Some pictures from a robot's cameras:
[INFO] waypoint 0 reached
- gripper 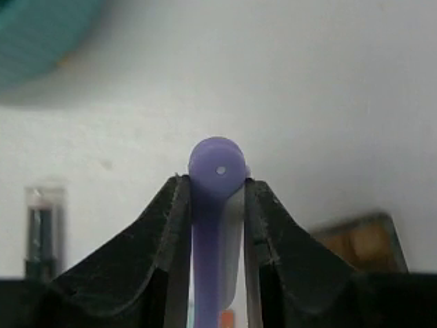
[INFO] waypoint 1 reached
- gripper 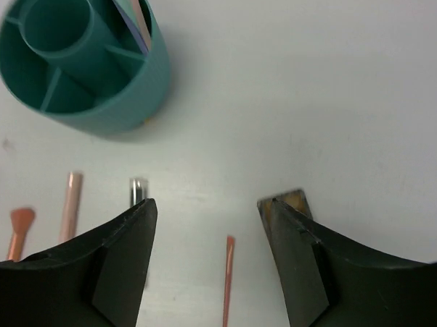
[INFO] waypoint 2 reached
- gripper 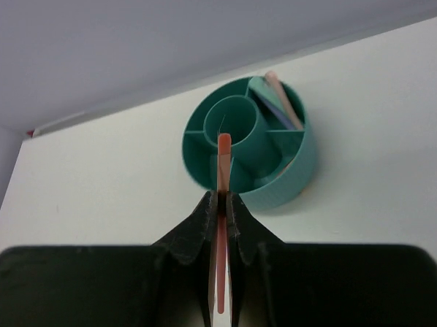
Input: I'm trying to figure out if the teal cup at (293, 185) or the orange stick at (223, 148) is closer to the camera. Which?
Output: The orange stick is closer to the camera.
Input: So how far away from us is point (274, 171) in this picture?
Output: About 0.351m.
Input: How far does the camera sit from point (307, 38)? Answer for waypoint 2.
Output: Maybe 0.449m.
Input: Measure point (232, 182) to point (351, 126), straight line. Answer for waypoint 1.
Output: 0.148m
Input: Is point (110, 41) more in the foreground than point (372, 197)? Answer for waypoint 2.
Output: No
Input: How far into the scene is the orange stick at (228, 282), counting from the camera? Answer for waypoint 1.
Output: About 0.304m.
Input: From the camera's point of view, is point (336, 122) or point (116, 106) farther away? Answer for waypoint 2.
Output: It would be point (116, 106).
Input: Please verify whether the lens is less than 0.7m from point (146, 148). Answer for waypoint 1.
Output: Yes
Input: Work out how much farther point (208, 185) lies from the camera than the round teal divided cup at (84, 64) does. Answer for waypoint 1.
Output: Roughly 0.076m farther from the camera.
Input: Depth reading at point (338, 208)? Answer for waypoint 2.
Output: 0.332m.
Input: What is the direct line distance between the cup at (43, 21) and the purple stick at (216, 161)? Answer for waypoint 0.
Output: It comes to 0.123m.
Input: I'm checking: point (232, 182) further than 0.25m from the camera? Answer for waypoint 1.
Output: Yes
